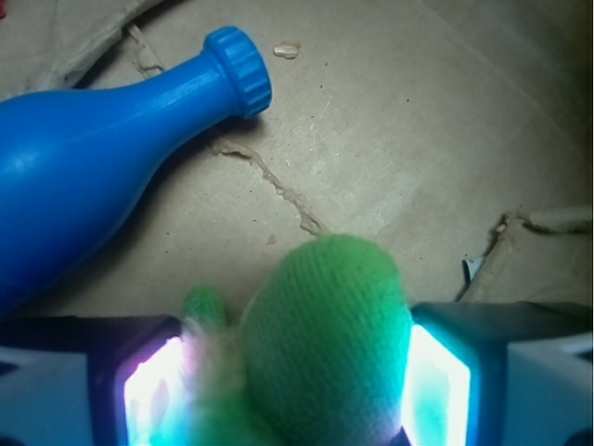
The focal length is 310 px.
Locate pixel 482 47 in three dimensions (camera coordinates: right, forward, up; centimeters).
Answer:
(5.1, 7.3, 4.6)

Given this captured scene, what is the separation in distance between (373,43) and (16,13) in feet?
0.308

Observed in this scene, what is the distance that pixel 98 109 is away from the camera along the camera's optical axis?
0.058 metres

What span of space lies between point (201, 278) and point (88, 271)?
2.7cm

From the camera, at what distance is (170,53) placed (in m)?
0.072

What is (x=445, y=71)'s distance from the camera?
0.074m

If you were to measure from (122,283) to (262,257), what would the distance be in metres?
0.033

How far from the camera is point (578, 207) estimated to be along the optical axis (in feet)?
0.231

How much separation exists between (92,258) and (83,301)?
0.010 metres

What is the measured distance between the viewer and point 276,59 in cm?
7.4

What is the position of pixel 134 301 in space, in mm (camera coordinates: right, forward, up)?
(-34, 70, -17)

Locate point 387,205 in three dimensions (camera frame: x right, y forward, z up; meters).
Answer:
(0.025, 0.072, 0.005)

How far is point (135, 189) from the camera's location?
0.210 feet

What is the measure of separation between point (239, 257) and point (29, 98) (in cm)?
5.5

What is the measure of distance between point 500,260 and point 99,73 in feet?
0.347

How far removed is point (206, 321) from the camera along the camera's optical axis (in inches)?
2.88

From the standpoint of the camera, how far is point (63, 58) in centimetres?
6.6

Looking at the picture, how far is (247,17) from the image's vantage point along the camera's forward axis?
0.242 ft
